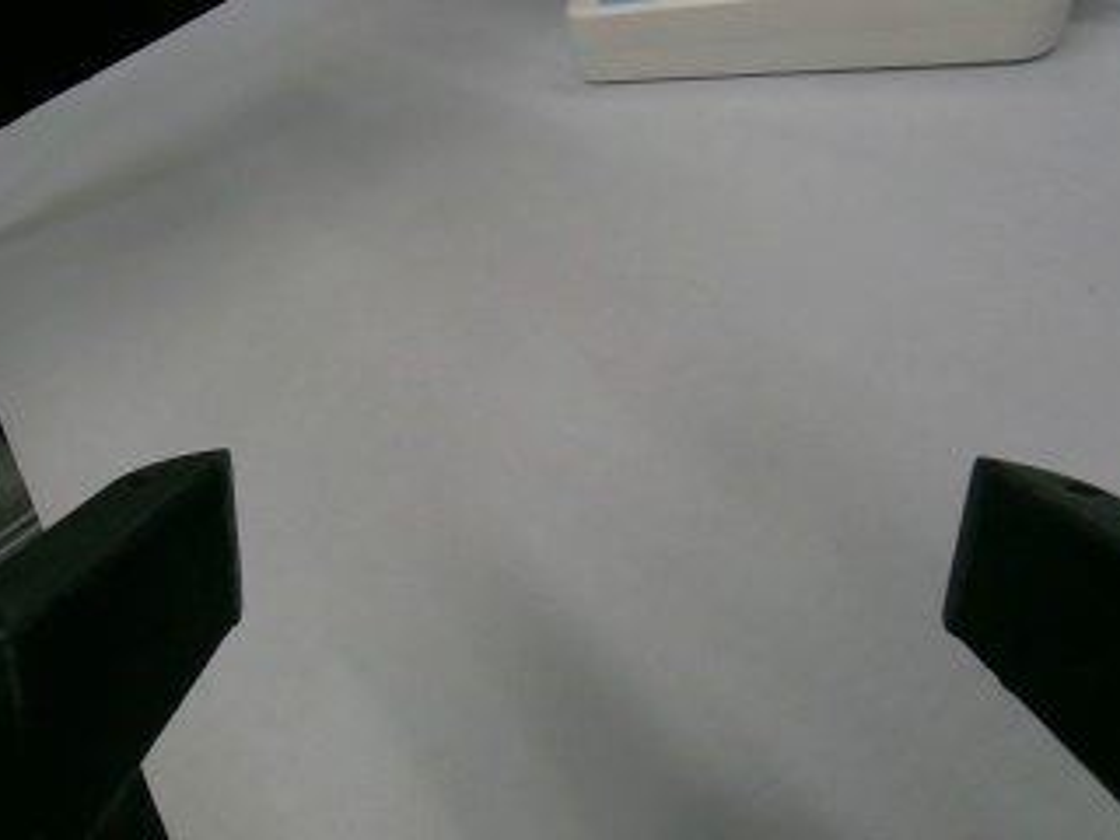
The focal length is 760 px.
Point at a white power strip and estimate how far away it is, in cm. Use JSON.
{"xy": [645, 40], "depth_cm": 28.2}
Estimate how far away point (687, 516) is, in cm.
17.2
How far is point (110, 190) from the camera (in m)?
0.388
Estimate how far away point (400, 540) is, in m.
0.192
